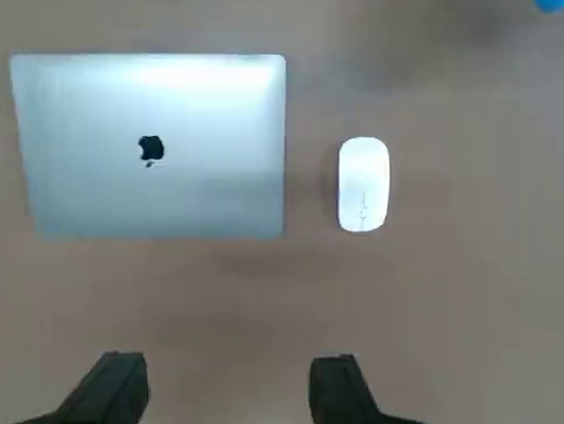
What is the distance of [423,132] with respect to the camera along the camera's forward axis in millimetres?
513

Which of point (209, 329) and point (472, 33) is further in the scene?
point (209, 329)

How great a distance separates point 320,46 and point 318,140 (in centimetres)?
10.3

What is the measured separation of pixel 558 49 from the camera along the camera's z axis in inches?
19.72

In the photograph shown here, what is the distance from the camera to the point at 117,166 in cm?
49.4

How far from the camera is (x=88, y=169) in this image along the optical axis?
49.3 cm

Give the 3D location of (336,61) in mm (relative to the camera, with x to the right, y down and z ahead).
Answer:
(60, -167, 489)

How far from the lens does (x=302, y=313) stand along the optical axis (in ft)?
1.822

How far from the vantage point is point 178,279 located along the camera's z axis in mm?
536

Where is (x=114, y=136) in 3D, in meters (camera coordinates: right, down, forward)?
(-0.192, -0.087, 0.486)

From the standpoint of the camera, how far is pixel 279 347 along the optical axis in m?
0.565

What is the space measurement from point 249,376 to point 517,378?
14.51 inches

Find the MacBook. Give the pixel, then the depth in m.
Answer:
(150, 143), 0.490 m

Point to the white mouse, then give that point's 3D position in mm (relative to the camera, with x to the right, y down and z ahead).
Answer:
[364,184], at (95, -32, 510)

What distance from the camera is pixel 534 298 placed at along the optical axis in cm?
56.9

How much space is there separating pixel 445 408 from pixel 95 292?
19.81 inches

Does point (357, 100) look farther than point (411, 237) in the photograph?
No

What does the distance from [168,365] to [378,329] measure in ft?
0.932
